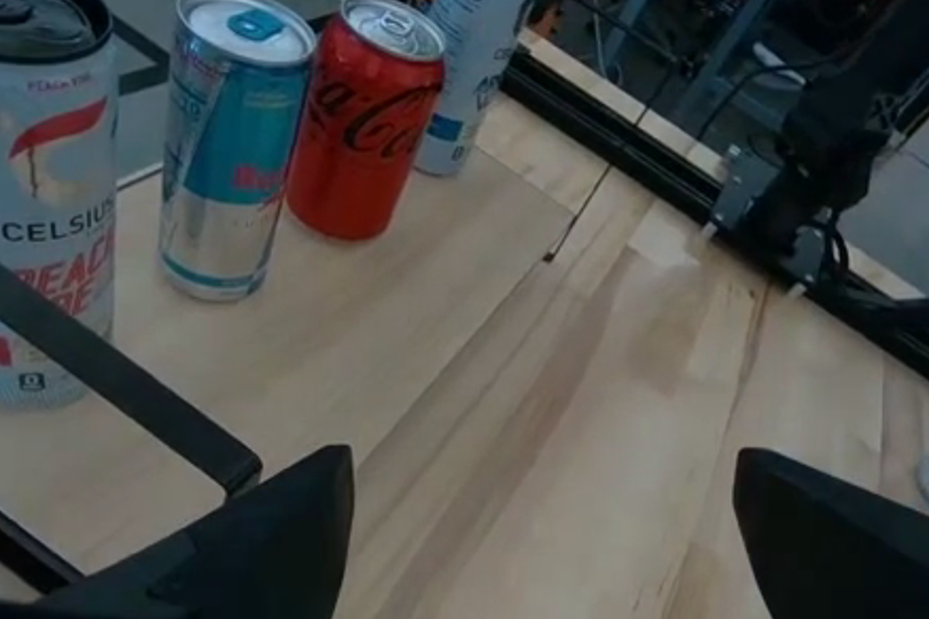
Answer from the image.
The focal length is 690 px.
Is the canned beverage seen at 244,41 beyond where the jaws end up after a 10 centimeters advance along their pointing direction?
yep
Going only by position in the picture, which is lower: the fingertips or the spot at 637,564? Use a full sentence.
The spot at 637,564 is lower in the picture.
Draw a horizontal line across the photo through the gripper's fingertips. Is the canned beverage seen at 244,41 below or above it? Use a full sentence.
The canned beverage seen at 244,41 appears above the gripper's fingertips in the photo.
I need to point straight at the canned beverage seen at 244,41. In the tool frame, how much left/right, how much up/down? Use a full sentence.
The sideways and vertical offset from the gripper's axis to the canned beverage seen at 244,41 is 10.6 centimeters left and 8.3 centimeters up.
